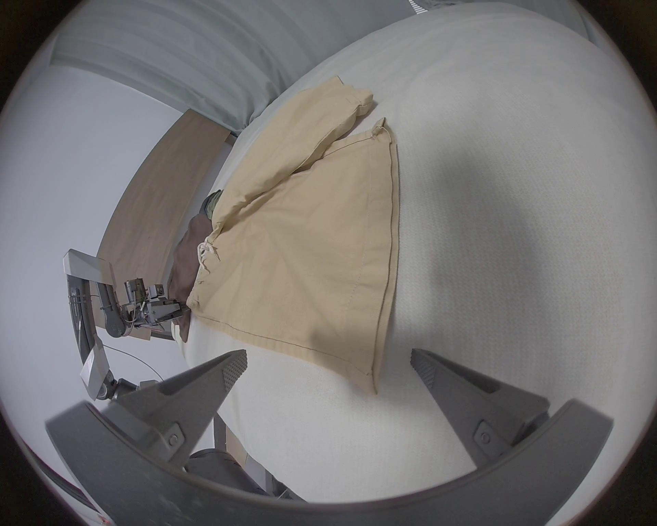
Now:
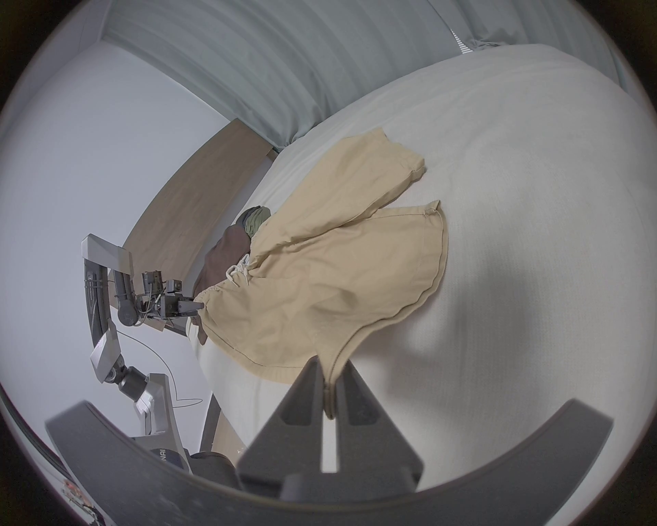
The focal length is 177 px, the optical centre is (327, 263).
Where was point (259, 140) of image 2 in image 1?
[215, 127]
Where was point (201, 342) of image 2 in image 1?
[184, 340]
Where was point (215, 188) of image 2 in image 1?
[176, 183]
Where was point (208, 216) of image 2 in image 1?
[173, 214]
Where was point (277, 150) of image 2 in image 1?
[235, 134]
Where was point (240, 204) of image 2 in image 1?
[203, 194]
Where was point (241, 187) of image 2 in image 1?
[203, 177]
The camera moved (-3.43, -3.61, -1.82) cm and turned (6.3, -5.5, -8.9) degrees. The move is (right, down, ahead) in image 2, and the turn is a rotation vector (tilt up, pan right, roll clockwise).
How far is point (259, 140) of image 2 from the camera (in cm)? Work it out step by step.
In image 1: (215, 127)
Lens distortion: too large to triangulate
Estimated depth ≈ 117.8 cm
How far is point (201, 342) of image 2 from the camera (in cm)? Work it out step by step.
In image 1: (184, 340)
Lens distortion: too large to triangulate
Estimated depth ≈ 46.1 cm
